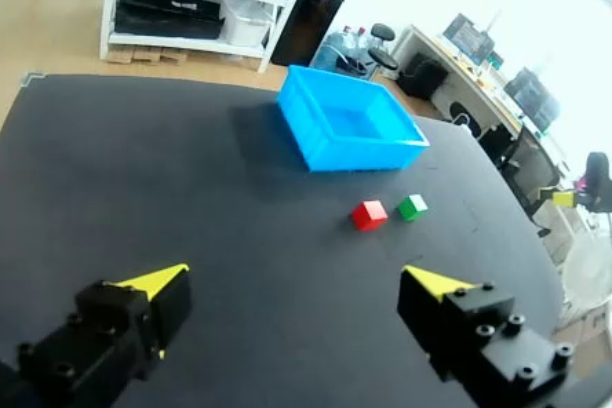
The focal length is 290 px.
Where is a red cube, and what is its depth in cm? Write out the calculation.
Position in the image: (368, 215)
Edges: (353, 223), (383, 207)
Span in pixels = sqrt((383 - 353)^2 + (223 - 207)^2) = 34 px
Actual span: about 4.6 cm
Depth = focal length * actual span / span in pixels = 290 * 4.6 / 34 = 39.2 cm
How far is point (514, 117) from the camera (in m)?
2.048
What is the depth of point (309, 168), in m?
0.406
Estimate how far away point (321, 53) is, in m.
2.267
